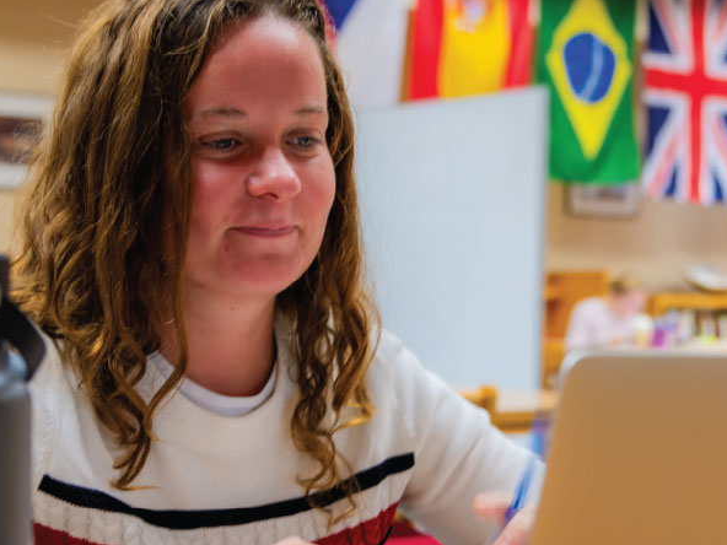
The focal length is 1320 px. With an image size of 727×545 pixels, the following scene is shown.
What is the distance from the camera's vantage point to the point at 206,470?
3.67ft

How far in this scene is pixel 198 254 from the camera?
106 centimetres

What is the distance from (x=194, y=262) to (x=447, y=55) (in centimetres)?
562

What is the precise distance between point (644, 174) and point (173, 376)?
6.62 m

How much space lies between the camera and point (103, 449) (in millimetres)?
1085

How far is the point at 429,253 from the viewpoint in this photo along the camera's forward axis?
16.8ft

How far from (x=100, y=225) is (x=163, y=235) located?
0.05m

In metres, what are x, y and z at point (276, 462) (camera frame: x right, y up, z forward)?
(-0.08, -0.17, 1.16)

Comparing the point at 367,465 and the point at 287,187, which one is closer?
the point at 287,187

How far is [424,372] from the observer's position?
1.31 metres

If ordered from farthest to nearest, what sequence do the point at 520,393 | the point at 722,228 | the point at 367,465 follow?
1. the point at 722,228
2. the point at 520,393
3. the point at 367,465

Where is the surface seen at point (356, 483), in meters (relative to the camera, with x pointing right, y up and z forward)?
(-0.01, -0.19, 1.21)

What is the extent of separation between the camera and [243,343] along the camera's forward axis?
1166 mm

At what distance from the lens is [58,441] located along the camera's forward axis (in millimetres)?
1059

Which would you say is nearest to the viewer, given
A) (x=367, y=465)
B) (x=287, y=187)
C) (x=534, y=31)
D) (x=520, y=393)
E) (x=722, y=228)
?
(x=287, y=187)

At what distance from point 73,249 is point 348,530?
1.20 feet

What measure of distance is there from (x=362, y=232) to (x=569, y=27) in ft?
19.5

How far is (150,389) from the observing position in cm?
112

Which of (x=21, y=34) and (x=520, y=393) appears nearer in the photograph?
(x=520, y=393)

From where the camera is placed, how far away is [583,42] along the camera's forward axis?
7076mm

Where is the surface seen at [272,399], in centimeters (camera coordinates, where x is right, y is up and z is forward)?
(-8, -11, 116)

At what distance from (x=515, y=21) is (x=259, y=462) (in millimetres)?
5871
